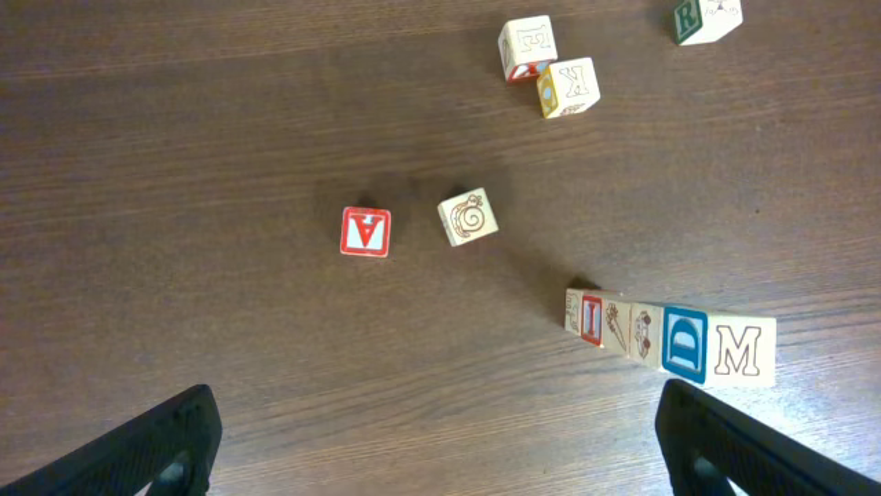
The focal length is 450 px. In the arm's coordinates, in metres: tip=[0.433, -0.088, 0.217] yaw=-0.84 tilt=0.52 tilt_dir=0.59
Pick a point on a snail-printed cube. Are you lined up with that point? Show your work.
Snail-printed cube: at (465, 211)
Where the gripper would land: (413, 315)
Error right in the image ≈ 0.033 m
Error up in the image ≈ 0.070 m
Image right, in the arm's axes = (cos(yaw), sin(yaw)) = (cos(-0.84), sin(-0.84)) = (0.667, -0.745)
Image up, in the arm's axes = (-sin(yaw), cos(yaw)) = (0.745, 0.667)
Move = error right · image right + error up · image up = 0.033 · (0.667, -0.745) + 0.070 · (0.745, 0.667) = (0.074, 0.022) m
New position = tip + move = (0.433, -0.088) + (0.074, 0.022) = (0.507, -0.066) m
Length of the move = √(0.074² + 0.022²) = 0.077 m
Lined up (within 0.02 m)? 0.077 ≥ 0.02, so no
